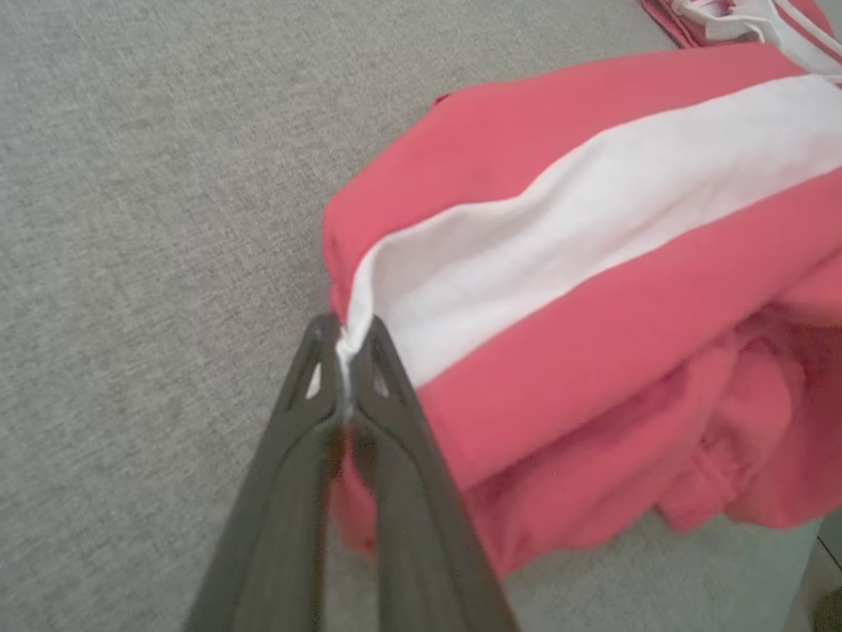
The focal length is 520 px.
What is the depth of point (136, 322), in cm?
11.2
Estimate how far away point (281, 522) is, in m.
0.062
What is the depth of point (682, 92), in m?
0.138
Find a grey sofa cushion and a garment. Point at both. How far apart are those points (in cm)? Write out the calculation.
Grey sofa cushion: at (33, 89), depth ~ 12.6 cm
Garment: at (617, 236), depth ~ 10.8 cm
Gap in the image plane ~ 13.8 cm
Depth gap = 12.6 - 10.8 = 1.8 cm
Distance = sqrt(gap in the image plane**2 + depth gap**2) = sqrt(13.8**2 + 1.8**2) = 13.9 cm
